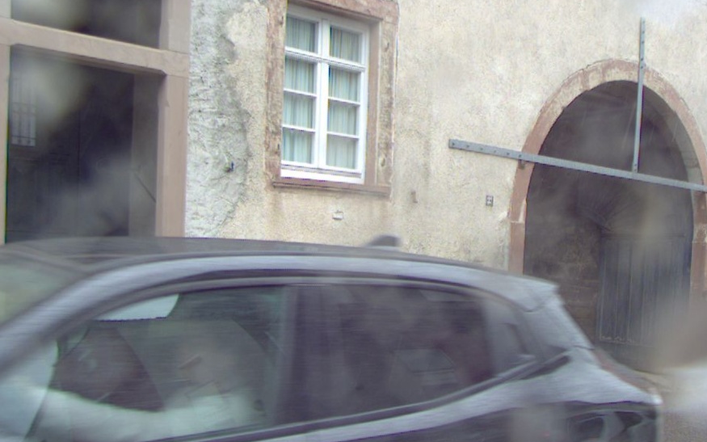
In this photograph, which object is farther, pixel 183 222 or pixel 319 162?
pixel 319 162

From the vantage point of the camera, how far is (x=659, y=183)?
1139 cm

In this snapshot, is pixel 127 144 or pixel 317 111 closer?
pixel 317 111

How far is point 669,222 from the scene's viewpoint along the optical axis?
36.8ft

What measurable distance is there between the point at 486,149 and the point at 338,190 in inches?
73.3

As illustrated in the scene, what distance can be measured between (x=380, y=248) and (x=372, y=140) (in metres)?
0.97

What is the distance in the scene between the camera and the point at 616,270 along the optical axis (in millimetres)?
11765

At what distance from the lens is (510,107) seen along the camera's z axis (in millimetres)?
8459

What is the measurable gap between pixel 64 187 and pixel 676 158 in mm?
8165

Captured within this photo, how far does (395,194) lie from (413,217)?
30 centimetres

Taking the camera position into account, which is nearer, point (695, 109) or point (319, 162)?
point (319, 162)

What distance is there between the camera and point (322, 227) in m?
7.02

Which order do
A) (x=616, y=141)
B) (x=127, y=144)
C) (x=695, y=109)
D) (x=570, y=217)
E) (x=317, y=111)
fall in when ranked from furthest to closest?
1. (x=570, y=217)
2. (x=616, y=141)
3. (x=695, y=109)
4. (x=127, y=144)
5. (x=317, y=111)

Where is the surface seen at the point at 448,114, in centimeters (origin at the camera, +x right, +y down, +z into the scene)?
(94, -100, 794)

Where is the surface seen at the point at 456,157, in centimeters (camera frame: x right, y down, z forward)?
(104, -60, 801)

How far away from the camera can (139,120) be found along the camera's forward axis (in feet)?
25.1

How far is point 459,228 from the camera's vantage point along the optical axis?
8.01 m

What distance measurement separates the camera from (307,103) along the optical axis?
726cm

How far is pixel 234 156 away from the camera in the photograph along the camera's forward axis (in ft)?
21.4

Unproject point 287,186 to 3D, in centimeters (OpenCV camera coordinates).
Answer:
(-56, -27, 679)

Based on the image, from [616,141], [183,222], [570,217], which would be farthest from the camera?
[570,217]

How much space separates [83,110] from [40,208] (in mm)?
970

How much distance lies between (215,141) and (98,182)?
1894 mm
